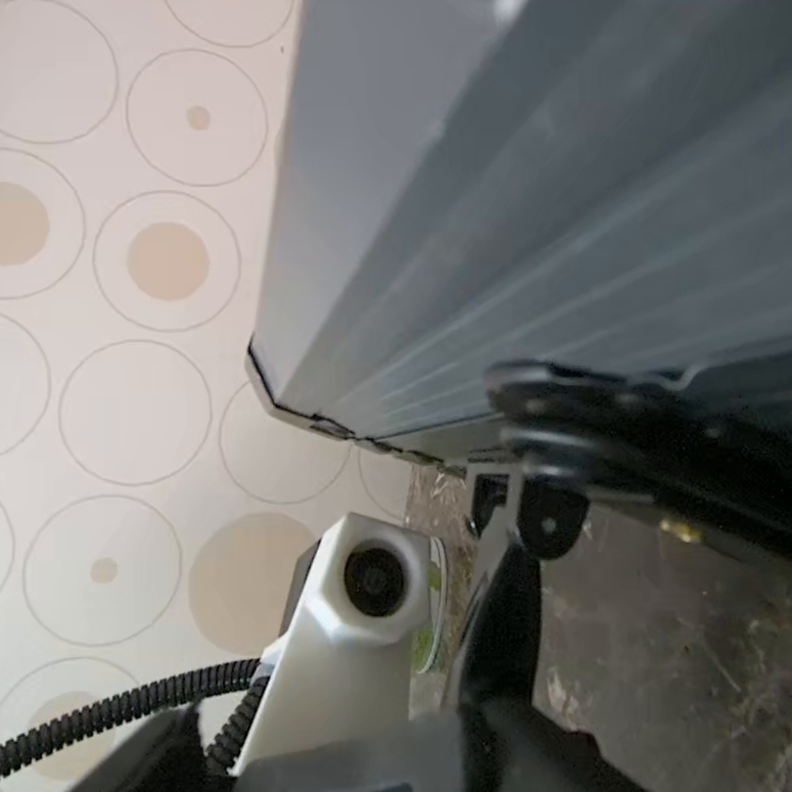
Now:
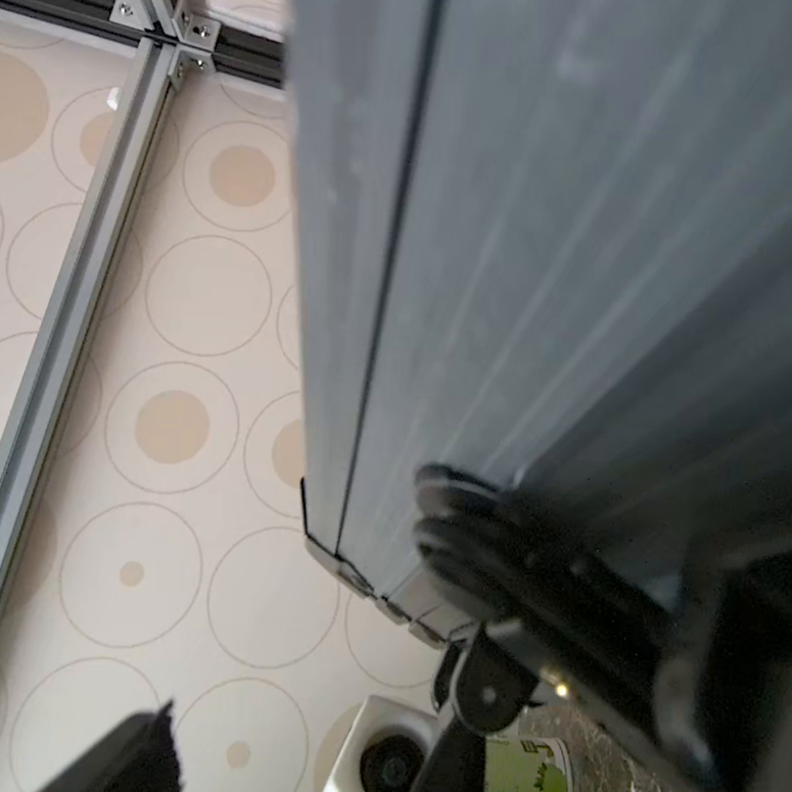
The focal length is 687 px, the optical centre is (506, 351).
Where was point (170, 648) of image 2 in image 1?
[18, 465]
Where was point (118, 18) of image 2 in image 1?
out of view
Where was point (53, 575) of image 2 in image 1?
out of view
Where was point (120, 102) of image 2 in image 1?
out of view
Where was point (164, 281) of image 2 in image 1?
out of view
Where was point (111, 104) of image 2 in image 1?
out of view
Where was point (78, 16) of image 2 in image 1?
out of view
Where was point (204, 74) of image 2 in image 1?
out of view
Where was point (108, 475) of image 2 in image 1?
out of view
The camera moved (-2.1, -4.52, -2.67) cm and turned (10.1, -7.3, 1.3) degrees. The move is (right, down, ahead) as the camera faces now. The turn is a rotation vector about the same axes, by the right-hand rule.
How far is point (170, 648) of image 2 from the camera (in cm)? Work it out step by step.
In image 1: (18, 465)
Lens distortion: small, but non-square pixels can throw off triangulation
Depth by eye: about 54.7 cm
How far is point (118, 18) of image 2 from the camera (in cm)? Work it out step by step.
In image 1: out of view, so can't triangulate
Depth by eye: about 61.1 cm
